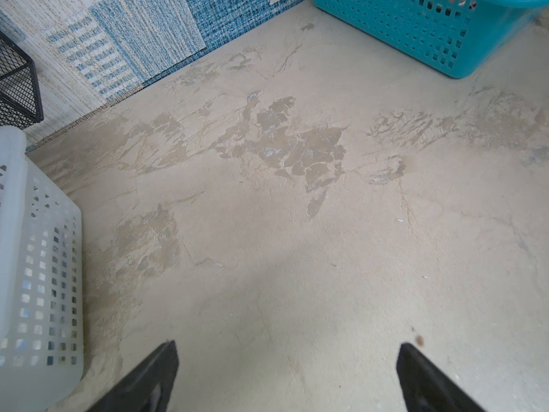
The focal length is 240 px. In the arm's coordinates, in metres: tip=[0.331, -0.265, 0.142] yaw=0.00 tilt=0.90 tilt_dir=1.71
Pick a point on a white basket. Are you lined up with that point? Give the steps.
White basket: pixel (26, 369)
Going straight down, the gripper lands at: (310, 321)
Offset right in the picture: about -0.196 m
Offset up in the picture: about -0.025 m
Picture right, in the arm's axes = (cos(yaw), sin(yaw)) = (cos(0.00), sin(0.00)) = (1.000, 0.000)
Picture up, in the arm's axes = (-sin(yaw), cos(yaw)) = (0.000, 1.000)
Move = offset right * picture right + offset up * picture up = -0.196 * (1.000, 0.000) + (-0.025) * (0.000, 1.000) = (-0.196, -0.025) m
Goal = tip + move = (0.331, -0.265) + (-0.196, -0.025) = (0.135, -0.290) m
Distance to move = sqrt((-0.196)^2 + (-0.025)^2) = 0.198 m
Lined up (within 0.02 m)? 0.198 >= 0.02, so no
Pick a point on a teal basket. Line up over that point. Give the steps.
Teal basket: pixel (449, 29)
Going straight down, the gripper lands at: (310, 321)
Offset right in the picture: about 0.169 m
Offset up in the picture: about 0.266 m
Picture right, in the arm's axes = (cos(yaw), sin(yaw)) = (cos(0.00), sin(0.00)) = (1.000, 0.000)
Picture up, in the arm's axes = (-sin(yaw), cos(yaw)) = (0.000, 1.000)
Move = offset right * picture right + offset up * picture up = 0.169 * (1.000, 0.000) + 0.266 * (0.000, 1.000) = (0.169, 0.266) m
Goal = tip + move = (0.331, -0.265) + (0.169, 0.266) = (0.500, 0.001) m
Distance to move = sqrt(0.169^2 + 0.266^2) = 0.315 m
Lined up before the move (within 0.02 m)? 0.315 >= 0.02, so no
